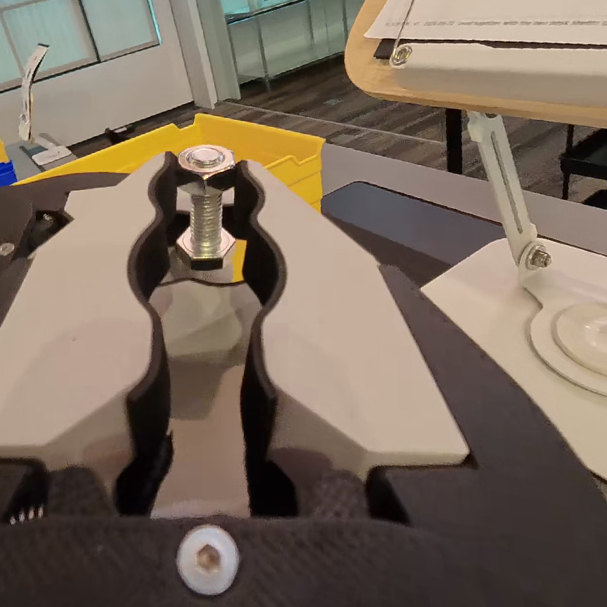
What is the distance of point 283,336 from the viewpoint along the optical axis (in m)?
0.082

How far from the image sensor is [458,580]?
5.8 cm

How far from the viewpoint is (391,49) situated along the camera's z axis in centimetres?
29.1

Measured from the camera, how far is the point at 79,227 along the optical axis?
0.311 feet

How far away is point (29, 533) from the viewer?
5.2 cm

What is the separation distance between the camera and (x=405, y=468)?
71 mm
